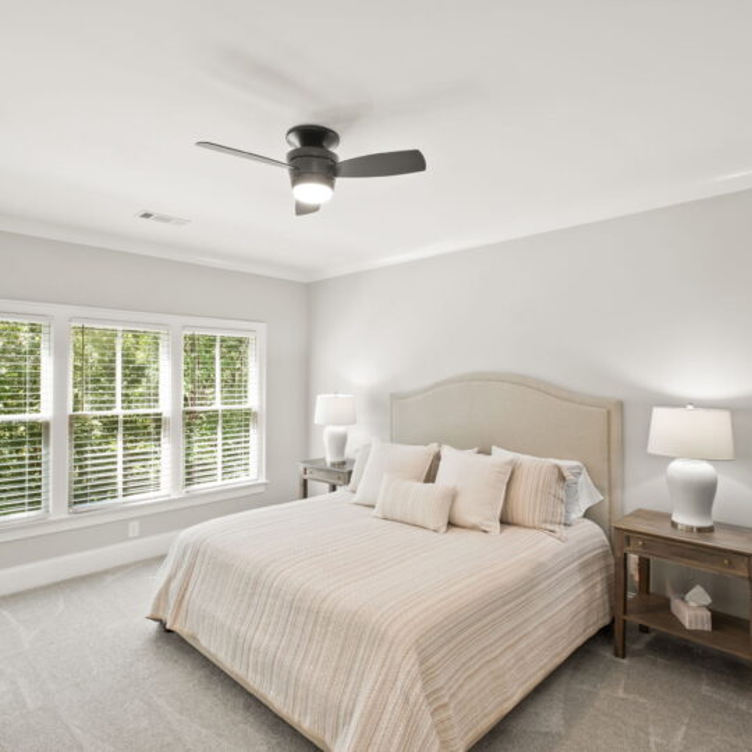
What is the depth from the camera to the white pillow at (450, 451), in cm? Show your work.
Edge pixels: (435, 483), (474, 447)
Physical size parallel to the image plane ~ 37.9 cm
Size in pixels = sqrt((474 - 435)**2 + (483 - 447)**2) = 53 px
Focal length ~ 510 px
Distance from the camera = focal length * physical size / size in pixels = 510 * 37.9 / 53 = 364.7 cm
